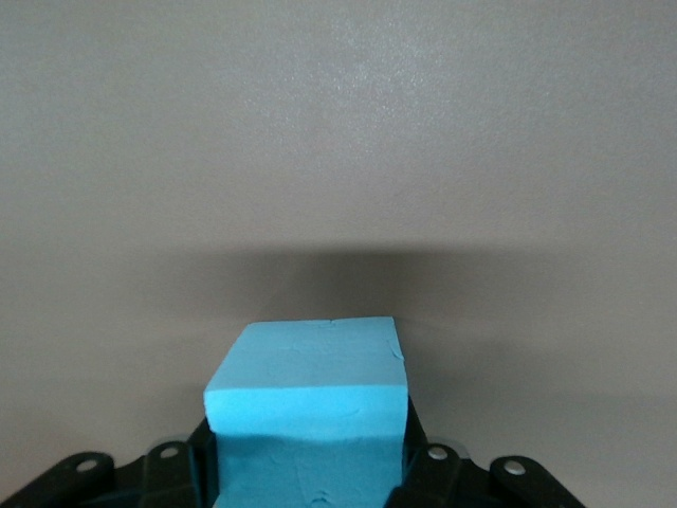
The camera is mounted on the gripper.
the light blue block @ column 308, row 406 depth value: 12.3 centimeters
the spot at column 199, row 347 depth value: 18.1 centimeters
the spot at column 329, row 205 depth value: 16.6 centimeters
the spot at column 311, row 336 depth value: 16.0 centimeters
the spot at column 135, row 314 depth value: 18.0 centimeters
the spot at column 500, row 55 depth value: 15.2 centimeters
